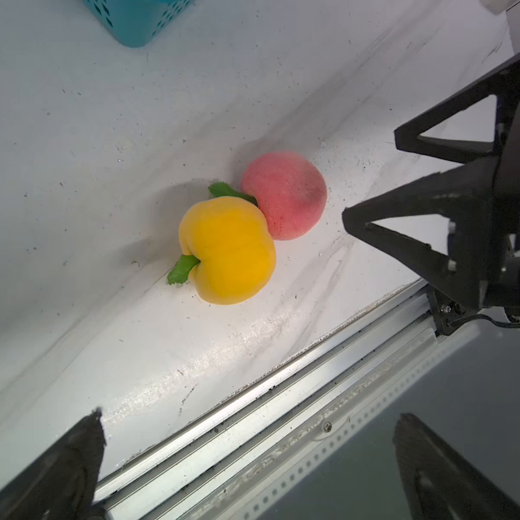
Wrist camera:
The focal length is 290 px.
TCP correction for the pink peach: 3.4 cm right and 3.8 cm up
TCP correction for the teal perforated plastic basket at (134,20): 7.4 cm left and 13.7 cm up
gripper advance to level with the teal perforated plastic basket: 19.6 cm
camera depth of the pink peach: 22.4 cm
